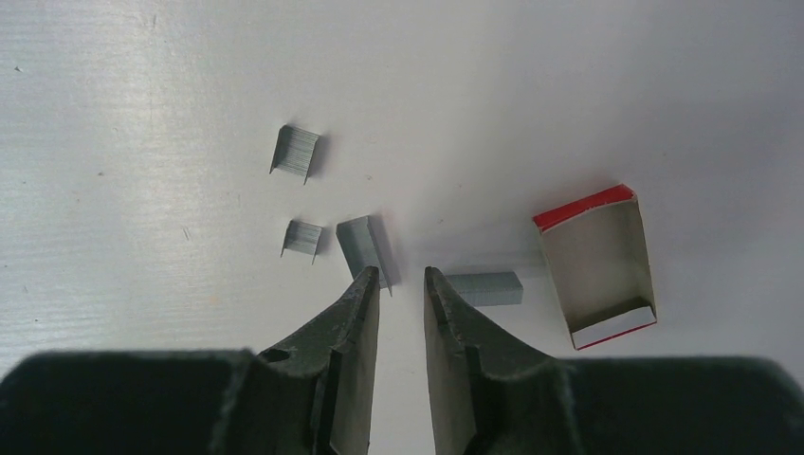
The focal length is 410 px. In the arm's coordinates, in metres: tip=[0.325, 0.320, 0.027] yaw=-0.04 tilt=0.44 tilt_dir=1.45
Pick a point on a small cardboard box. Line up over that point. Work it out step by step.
Small cardboard box: at (593, 232)
Spot straight below the gripper: (398, 250)
Offset right in the image ≈ 0.080 m
Offset up in the image ≈ 0.007 m
Image right, in the arm's axes = (cos(yaw), sin(yaw)) = (cos(-0.04), sin(-0.04)) = (0.999, -0.040)
Image up, in the arm's axes = (-sin(yaw), cos(yaw)) = (0.040, 0.999)
Move = offset right × image right + offset up × image up = 0.080 × (0.999, -0.040) + 0.007 × (0.040, 0.999) = (0.080, 0.004) m
New position = tip + move = (0.325, 0.320) + (0.080, 0.004) = (0.405, 0.324) m
Length of the move = √(0.080² + 0.004²) = 0.080 m
Lined up before moving (within 0.02 m)? 0.080 ≥ 0.02, so no
